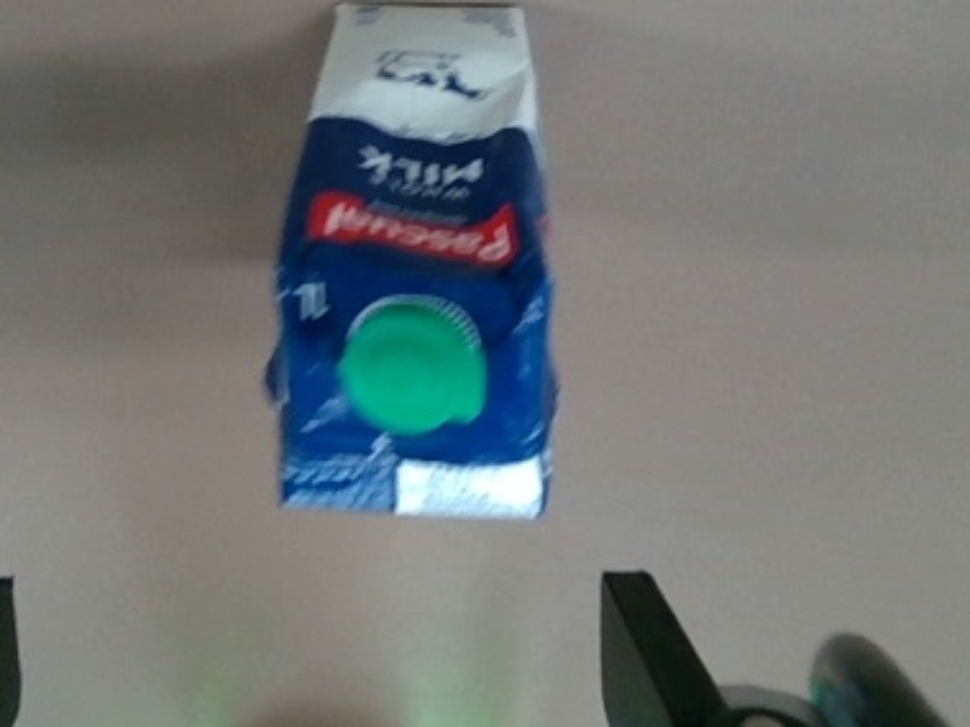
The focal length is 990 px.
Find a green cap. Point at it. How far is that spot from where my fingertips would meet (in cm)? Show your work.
Where the fingertips would meet: at (309, 590), depth ~ 16.4 cm
Green cap: at (410, 364), depth ~ 23.6 cm
Ahead = object depth - fingertip depth = 23.6 - 16.4 = 7.2 cm
Right of the fingertips ~ 1.9 cm
Down from the fingertips ~ -2.7 cm
Distance = sqrt(ahead**2 + right**2 + down**2) = sqrt(7.2**2 + 1.9**2 + (-2.7)**2) = 7.9 cm
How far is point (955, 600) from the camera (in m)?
0.55
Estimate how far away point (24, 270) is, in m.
0.47
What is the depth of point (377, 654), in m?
0.59
